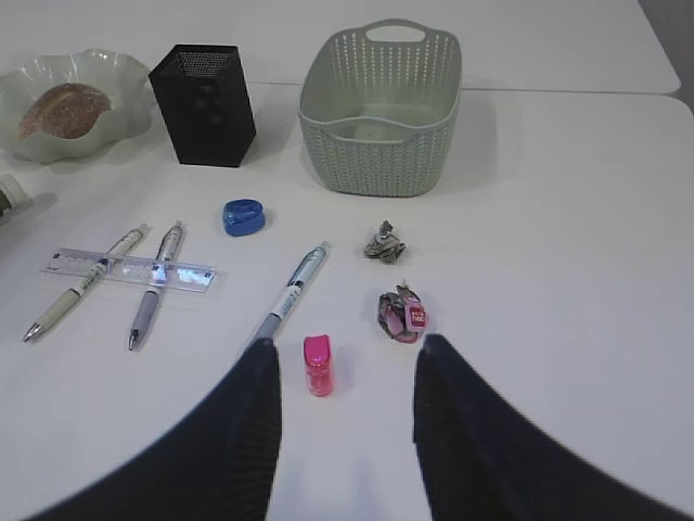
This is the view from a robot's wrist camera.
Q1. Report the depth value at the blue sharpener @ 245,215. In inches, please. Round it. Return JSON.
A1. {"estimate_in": 20}

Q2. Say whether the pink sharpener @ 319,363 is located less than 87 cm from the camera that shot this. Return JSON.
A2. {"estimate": true}

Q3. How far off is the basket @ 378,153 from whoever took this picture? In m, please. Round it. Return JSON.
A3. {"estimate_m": 0.50}

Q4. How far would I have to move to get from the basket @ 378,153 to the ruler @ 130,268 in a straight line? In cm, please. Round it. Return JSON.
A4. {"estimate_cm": 25}

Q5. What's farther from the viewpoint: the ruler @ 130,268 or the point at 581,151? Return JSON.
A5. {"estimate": "point at 581,151"}

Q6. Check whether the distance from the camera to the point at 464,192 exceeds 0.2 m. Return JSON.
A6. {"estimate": true}

